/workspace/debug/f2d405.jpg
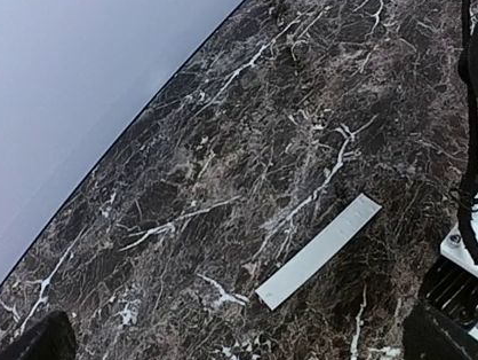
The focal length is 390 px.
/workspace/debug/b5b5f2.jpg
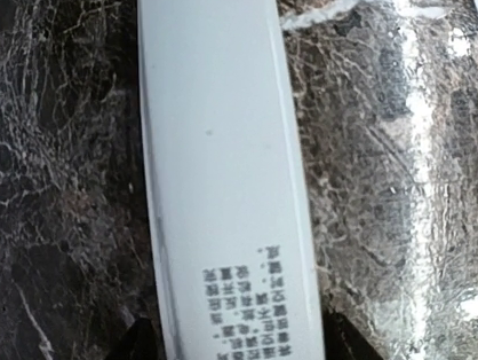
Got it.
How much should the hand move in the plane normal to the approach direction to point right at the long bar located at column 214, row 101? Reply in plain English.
To center the long bar located at column 214, row 101 on the tool axis, the gripper moves 0.6 cm to the left and 6.1 cm up.
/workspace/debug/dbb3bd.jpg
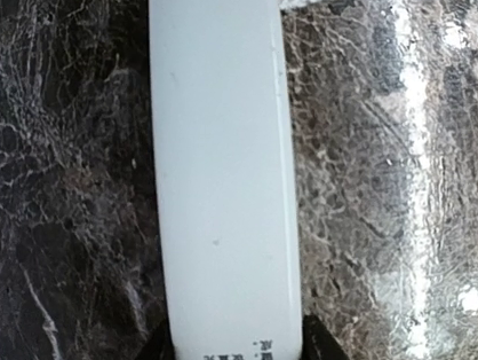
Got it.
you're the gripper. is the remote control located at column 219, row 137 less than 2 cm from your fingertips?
No
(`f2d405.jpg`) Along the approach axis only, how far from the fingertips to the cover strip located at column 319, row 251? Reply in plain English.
The along-axis distance from the fingertips to the cover strip located at column 319, row 251 works out to 22.6 cm.
